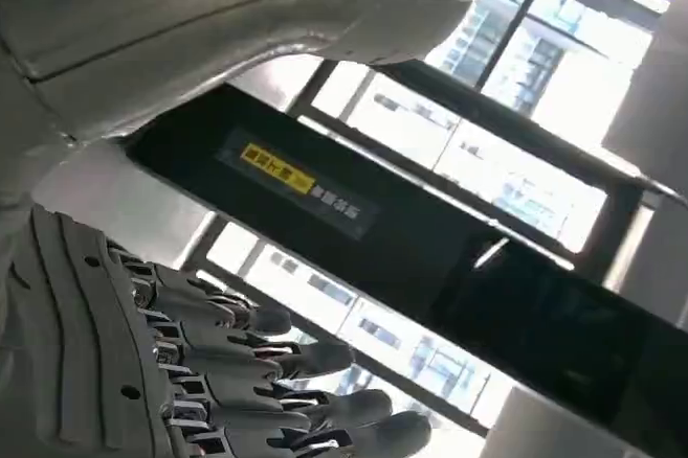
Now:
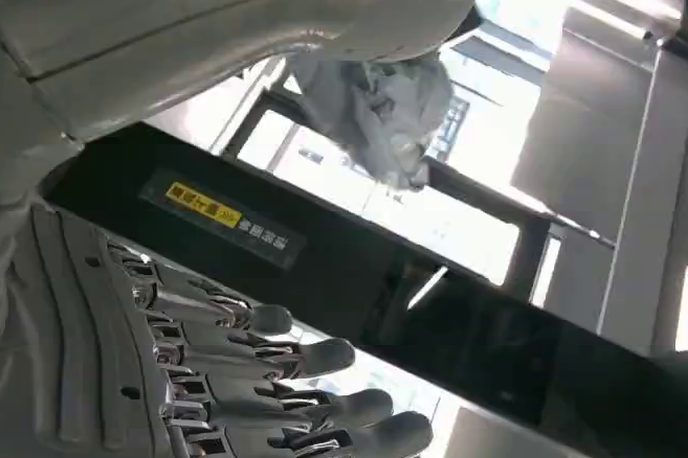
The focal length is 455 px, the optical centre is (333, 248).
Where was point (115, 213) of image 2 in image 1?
[193, 173]
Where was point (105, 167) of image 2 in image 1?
[184, 127]
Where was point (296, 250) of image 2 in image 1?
[368, 220]
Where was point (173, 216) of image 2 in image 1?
[248, 179]
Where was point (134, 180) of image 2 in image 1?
[212, 140]
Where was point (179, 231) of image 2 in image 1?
[253, 194]
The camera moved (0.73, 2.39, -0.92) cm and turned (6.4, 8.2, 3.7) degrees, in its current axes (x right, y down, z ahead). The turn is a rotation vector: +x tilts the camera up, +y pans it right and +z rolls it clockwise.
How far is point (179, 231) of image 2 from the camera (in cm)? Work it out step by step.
In image 1: (253, 194)
Lens distortion: small
Corrected for the turn = (253, 194) rotated by (-6.4, -8.2, -3.7) degrees = (183, 252)
Shift in y = 252 - 231 = 21 px
Pixels from centre = 252 - 248 = 4 px
Depth = (focal length × move down - pixels from centre × move ahead) / shift = (455 × 2.39 - 4 × (-0.92)) / 21 = (1087.45 - (-3.68)) / 21 = 1091.13 / 21 = 52.0 cm
